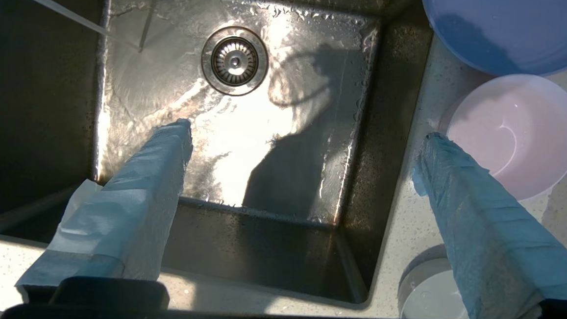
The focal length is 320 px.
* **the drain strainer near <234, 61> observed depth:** 21.8 in
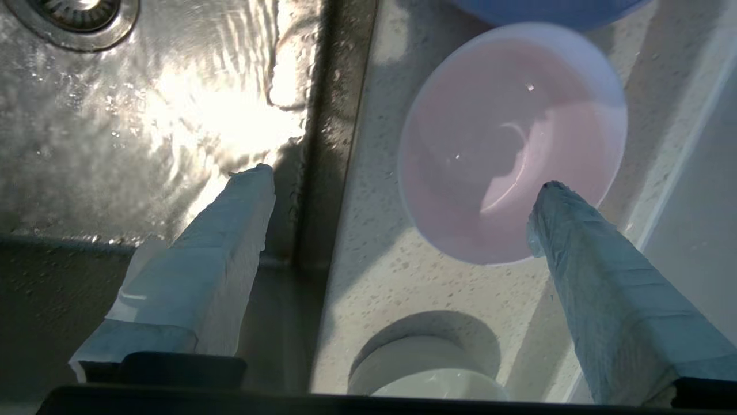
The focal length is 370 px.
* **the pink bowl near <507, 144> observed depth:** 8.9 in
